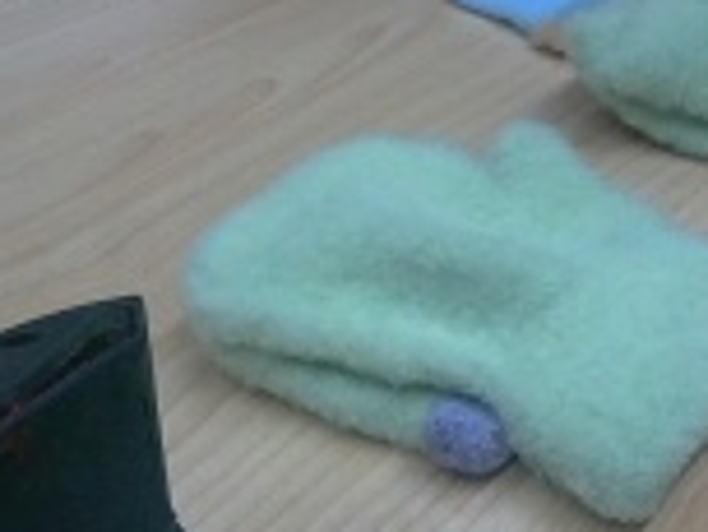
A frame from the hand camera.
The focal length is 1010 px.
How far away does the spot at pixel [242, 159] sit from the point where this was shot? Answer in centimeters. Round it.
Approximately 29 centimeters.
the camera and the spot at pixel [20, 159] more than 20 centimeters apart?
Yes
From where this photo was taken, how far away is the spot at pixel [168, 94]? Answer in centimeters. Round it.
The spot at pixel [168, 94] sits about 33 centimeters away.
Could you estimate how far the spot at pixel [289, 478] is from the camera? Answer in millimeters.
Its depth is about 184 millimeters.
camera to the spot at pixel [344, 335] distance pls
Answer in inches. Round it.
7 inches.
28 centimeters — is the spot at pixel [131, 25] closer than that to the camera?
No
